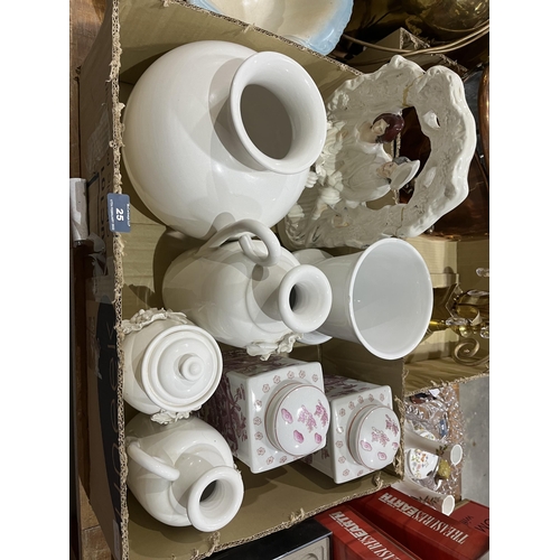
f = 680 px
20 centimetres wide hole, the large bulbous white vase near 221,137 pass or not
(a) No
(b) Yes
(a) No
Need depth of the large bulbous white vase near 221,137 from the camera.
(a) 252.3 centimetres
(b) 177.2 centimetres
(c) 124.4 centimetres
(d) 87.4 centimetres
(d) 87.4 centimetres
I need the width of the jar lid near 182,369.
(a) 11.6 centimetres
(b) 6.7 centimetres
(a) 11.6 centimetres
Checking: how far is the square ceramic canister near 269,409 from my camera right now?
(a) 99.5 centimetres
(b) 182.2 centimetres
(a) 99.5 centimetres
How far does the jar lid near 182,369 lie from the point of view of this shot?
(a) 87.5 centimetres
(b) 48.4 centimetres
(c) 158.2 centimetres
(d) 286.0 centimetres
(a) 87.5 centimetres
